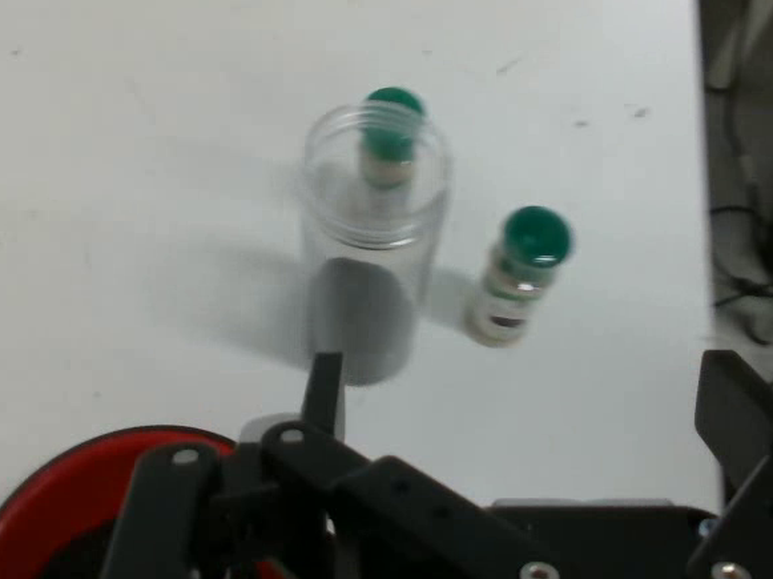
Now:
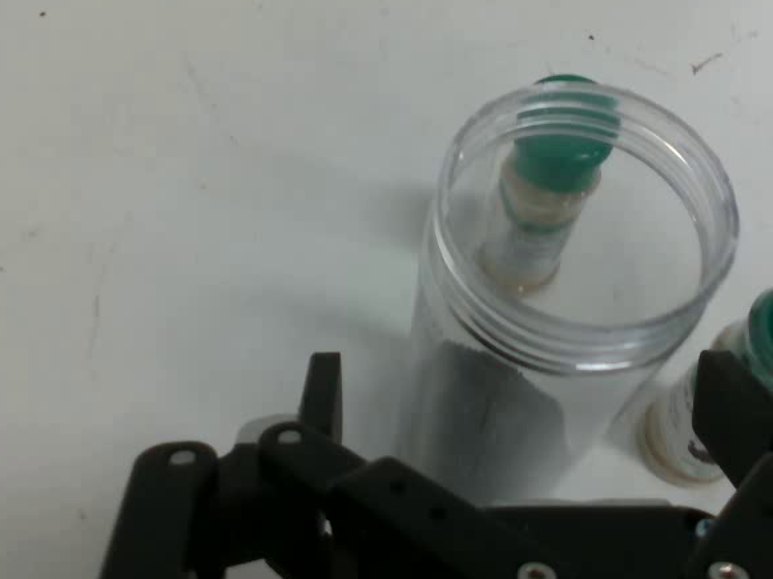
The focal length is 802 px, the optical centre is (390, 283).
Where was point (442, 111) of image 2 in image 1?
[322, 109]
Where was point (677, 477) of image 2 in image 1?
[488, 339]
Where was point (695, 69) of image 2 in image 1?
[499, 71]
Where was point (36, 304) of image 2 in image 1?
[41, 264]
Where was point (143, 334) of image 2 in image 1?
[121, 279]
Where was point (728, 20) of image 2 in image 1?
[523, 33]
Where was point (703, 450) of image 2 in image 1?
[493, 317]
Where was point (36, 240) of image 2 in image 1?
[34, 219]
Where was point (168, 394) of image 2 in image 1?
[144, 317]
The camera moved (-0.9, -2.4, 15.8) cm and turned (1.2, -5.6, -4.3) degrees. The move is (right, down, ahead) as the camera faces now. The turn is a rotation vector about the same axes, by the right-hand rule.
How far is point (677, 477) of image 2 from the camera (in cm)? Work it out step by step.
In image 1: (488, 339)
Lens distortion: small
Corrected for the turn = (488, 339) rotated by (-1.2, 5.6, 4.3) degrees = (564, 367)
Shift in x = 564 - 677 = -113 px
Pixels from centre = 564 - 390 = 174 px
Depth = (focal length × move right - pixels from centre × move ahead) / shift = (802 × (-0.9) - 174 × 15.8) / (-113) = (-721.8 - 2749.2) / (-113) = -3471 / (-113) = 30.7 cm
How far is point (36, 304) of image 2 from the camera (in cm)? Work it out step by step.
In image 1: (41, 264)
Lens distortion: small
Corrected for the turn = (41, 264) rotated by (-1.2, 5.6, 4.3) degrees = (132, 259)
Shift in x = 132 - 36 = 96 px
Pixels from centre = 132 - 390 = -258 px
Depth = (focal length × move right - pixels from centre × move ahead) / shift = (802 × (-0.9) - (-258) × 15.8) / 96 = (-721.8 - (-4076.4)) / 96 = 3354.6 / 96 = 34.9 cm
